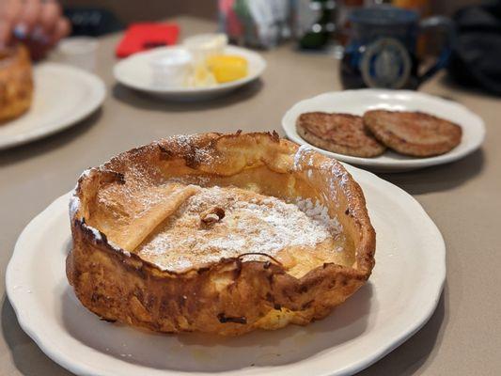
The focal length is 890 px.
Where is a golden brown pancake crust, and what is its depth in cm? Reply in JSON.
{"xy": [227, 276], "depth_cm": 54.3}
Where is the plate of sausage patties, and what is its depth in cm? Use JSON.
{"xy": [385, 129], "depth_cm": 77.5}
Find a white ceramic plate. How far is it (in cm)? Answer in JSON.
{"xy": [395, 104], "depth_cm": 85.4}
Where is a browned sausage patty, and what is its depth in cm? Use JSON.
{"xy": [413, 132], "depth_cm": 77.9}
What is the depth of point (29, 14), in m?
1.09
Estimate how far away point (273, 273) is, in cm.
54.1
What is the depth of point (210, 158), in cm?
65.5
